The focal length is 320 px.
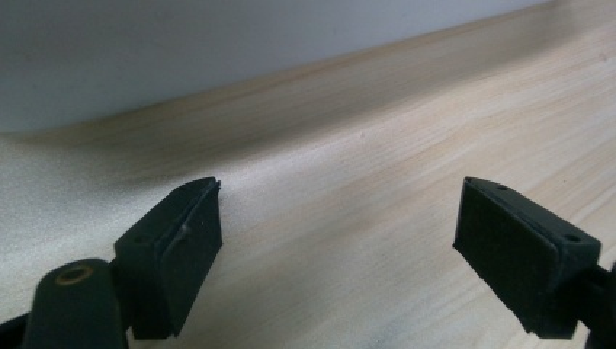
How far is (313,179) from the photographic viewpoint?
0.116 m

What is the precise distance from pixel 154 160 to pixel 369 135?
7.9 cm

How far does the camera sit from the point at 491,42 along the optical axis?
16.1 centimetres

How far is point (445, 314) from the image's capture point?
0.122 metres

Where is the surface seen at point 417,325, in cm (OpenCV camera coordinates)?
(4.1, 5.6, 11.7)

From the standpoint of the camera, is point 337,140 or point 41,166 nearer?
point 41,166

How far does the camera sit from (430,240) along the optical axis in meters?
0.126

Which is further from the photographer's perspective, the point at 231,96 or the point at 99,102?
the point at 231,96

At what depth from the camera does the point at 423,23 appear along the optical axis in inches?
5.31

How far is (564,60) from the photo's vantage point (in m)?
0.176

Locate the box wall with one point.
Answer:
(146,58)

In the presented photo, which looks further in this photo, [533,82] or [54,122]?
[533,82]

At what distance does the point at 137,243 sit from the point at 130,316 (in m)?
0.016

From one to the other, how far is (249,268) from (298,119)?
5.6 centimetres

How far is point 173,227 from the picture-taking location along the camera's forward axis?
0.068 metres

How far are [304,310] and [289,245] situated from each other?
22 millimetres

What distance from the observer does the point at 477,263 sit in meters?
0.087

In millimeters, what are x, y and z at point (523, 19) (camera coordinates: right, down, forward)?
(119, -85, 172)
